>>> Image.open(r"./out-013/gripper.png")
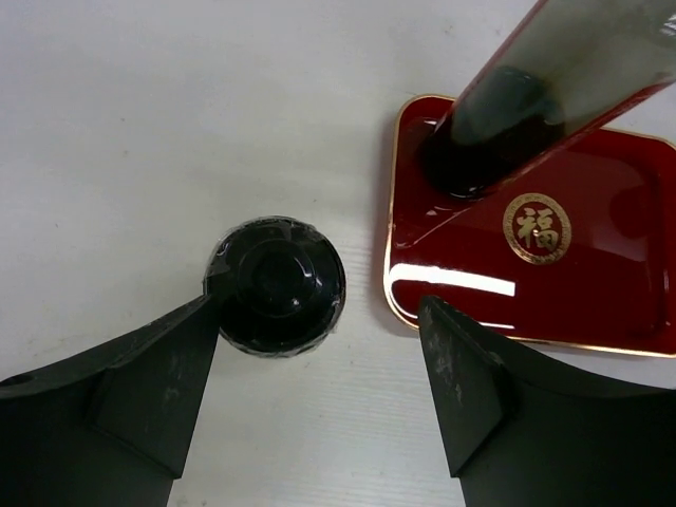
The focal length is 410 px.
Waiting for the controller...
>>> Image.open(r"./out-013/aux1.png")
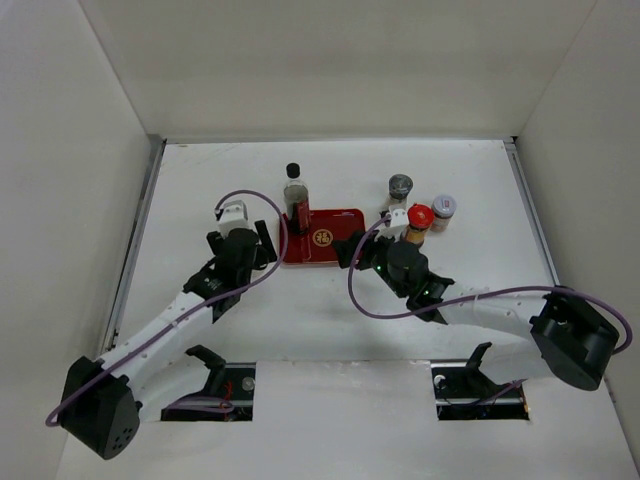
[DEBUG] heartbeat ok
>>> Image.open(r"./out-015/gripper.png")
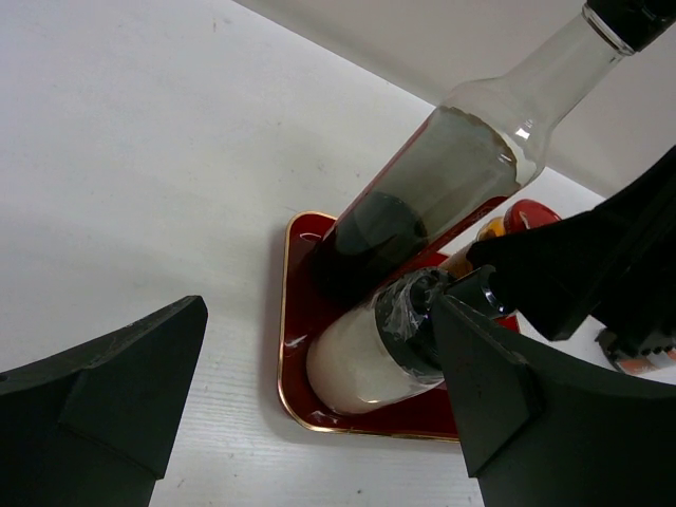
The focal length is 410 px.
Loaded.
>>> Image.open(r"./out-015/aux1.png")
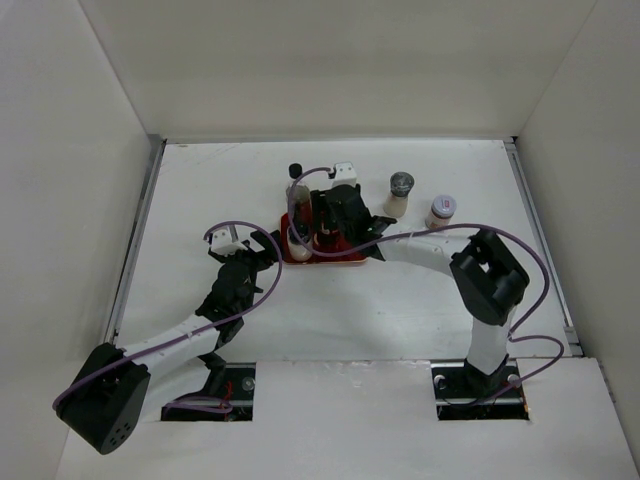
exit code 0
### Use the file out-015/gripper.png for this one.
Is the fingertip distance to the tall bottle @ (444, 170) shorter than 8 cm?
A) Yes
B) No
B) No

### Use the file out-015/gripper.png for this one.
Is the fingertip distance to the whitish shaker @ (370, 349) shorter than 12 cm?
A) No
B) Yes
B) Yes

